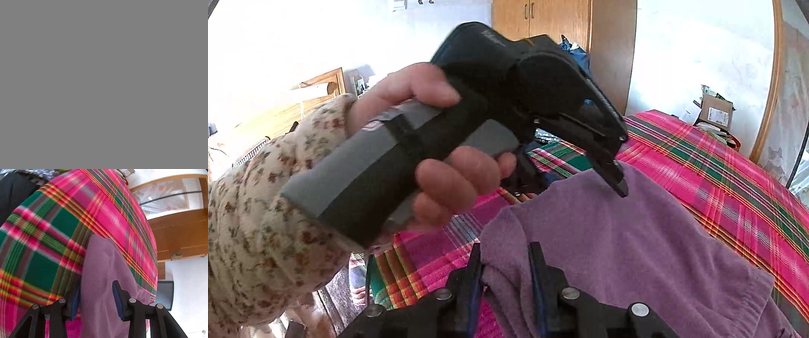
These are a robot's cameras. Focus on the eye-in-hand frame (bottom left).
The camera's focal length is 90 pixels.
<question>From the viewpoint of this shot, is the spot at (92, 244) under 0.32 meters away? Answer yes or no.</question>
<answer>yes</answer>
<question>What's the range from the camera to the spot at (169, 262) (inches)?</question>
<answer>48.4</answer>
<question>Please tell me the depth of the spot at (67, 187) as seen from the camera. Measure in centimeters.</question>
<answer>12.6</answer>
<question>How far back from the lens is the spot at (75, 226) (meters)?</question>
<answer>0.133</answer>
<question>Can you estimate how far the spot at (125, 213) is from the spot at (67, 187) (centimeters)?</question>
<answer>21.2</answer>
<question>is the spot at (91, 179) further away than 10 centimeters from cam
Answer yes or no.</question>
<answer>yes</answer>
